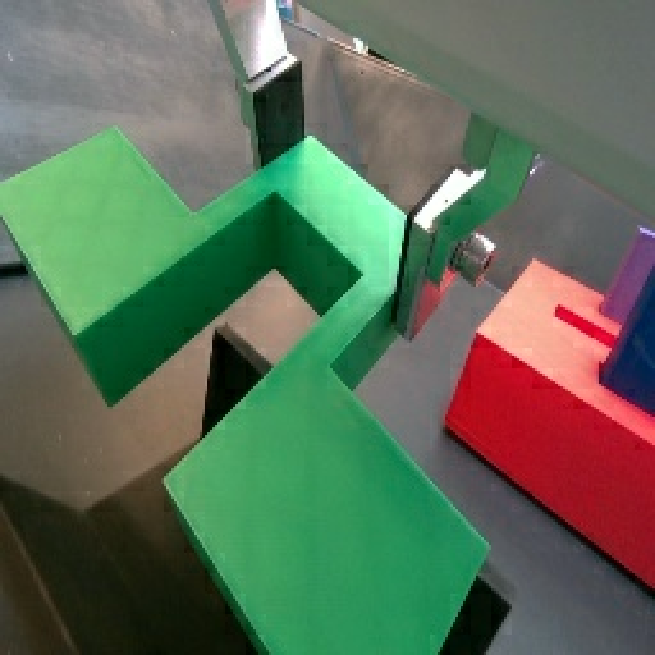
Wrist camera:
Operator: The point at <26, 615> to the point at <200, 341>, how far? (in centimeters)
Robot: 15.8 cm
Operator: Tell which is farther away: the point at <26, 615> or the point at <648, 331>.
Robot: the point at <648, 331>
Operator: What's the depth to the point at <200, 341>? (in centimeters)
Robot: 23.7 cm
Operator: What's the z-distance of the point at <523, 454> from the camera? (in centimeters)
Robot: 21.8 cm
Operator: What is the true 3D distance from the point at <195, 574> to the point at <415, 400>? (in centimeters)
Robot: 16.7 cm
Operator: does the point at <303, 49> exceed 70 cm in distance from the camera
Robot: no
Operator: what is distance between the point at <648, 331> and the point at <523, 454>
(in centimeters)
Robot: 7.8 cm
